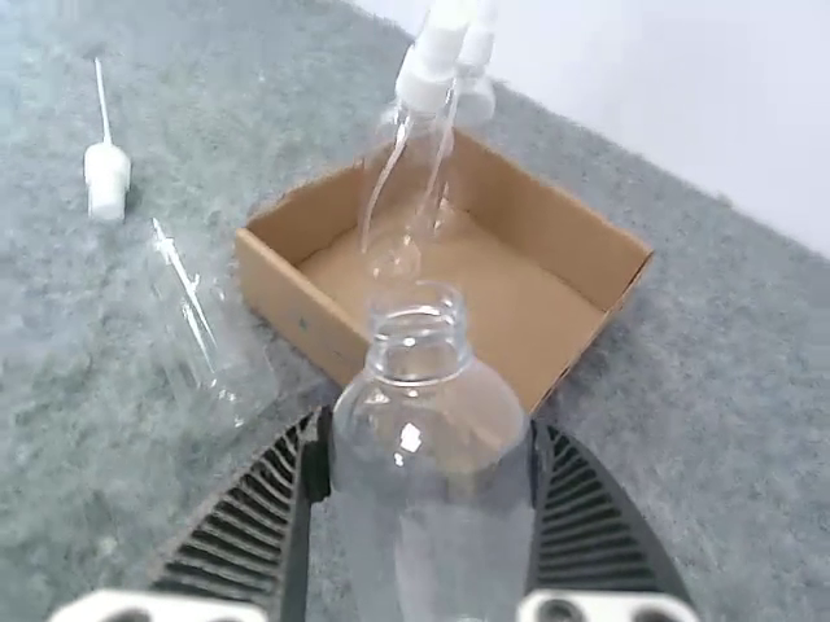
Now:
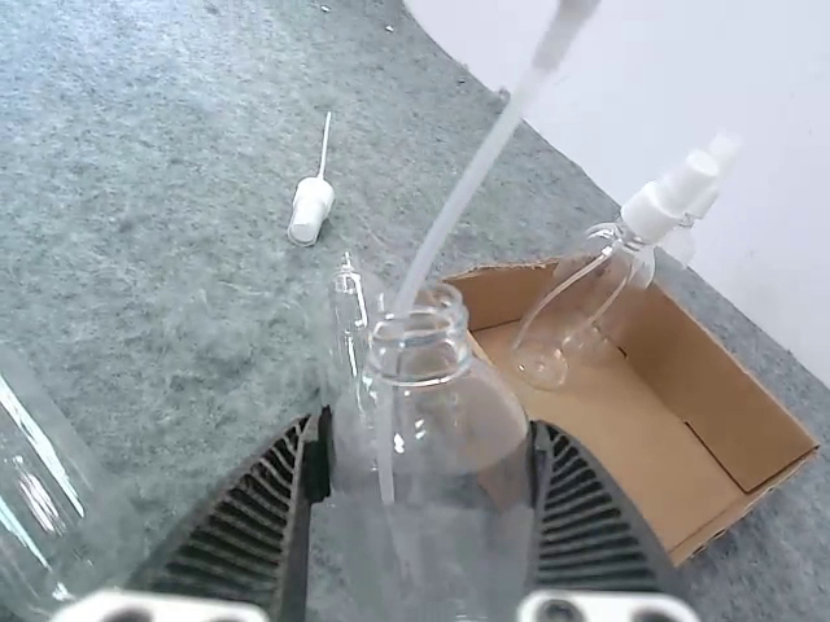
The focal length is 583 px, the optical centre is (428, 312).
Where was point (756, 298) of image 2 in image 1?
[598, 113]
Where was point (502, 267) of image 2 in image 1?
[314, 182]
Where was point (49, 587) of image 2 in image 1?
out of view
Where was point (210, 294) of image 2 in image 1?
[28, 316]
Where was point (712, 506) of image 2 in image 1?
[580, 336]
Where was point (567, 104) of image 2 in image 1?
out of view
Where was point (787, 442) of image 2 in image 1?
[627, 259]
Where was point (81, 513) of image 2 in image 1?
out of view
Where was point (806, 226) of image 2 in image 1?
[621, 25]
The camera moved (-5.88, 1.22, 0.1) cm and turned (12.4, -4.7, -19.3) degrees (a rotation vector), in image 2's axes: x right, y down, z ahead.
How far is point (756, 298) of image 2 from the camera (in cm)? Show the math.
Same point in image 1: (598, 113)
Lens distortion: small
With the camera's turn undone = (598, 113) rotated by (-12.4, 4.7, 19.3) degrees = (679, 314)
Disparity in x = 679 - 756 = -77 px
Pixels from centre = 679 - 428 = 251 px
Depth = (focal length * move right - pixels from centre * move ahead) / disparity = (583 * (-5.88) - 251 * 0.1) / (-77) = (-3428.04 - 25.1) / (-77) = -3453.14 / (-77) = 44.8 cm
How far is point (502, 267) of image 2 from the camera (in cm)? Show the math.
Same point in image 1: (314, 182)
Lens distortion: small
With the camera's turn undone = (314, 182) rotated by (-12.4, 4.7, 19.3) degrees = (391, 288)
Disparity in x = 391 - 502 = -111 px
Pixels from centre = 391 - 428 = -37 px
Depth = (focal length * move right - pixels from centre * move ahead) / disparity = (583 * (-5.88) - (-37) * 0.1) / (-111) = (-3428.04 - (-3.7)) / (-111) = -3424.34 / (-111) = 30.8 cm
